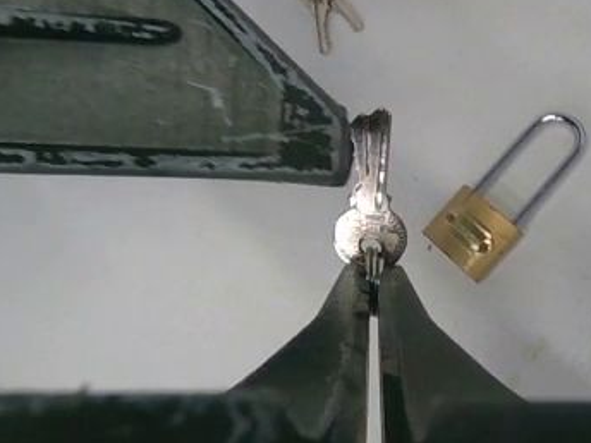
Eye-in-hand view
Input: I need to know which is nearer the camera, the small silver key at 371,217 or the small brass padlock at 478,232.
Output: It looks like the small silver key is nearer.
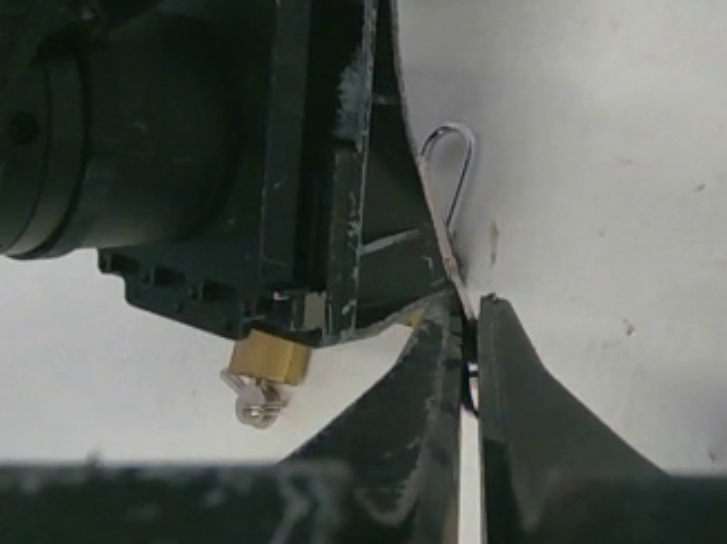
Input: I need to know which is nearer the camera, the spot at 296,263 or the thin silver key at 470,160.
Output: It looks like the spot at 296,263 is nearer.
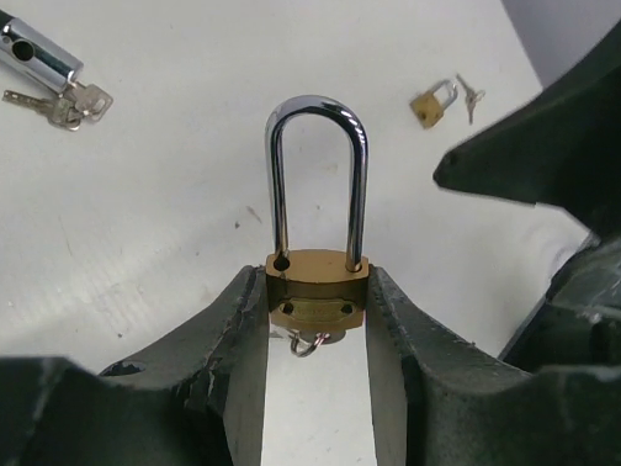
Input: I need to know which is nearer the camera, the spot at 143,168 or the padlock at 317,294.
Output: It looks like the padlock at 317,294 is nearer.
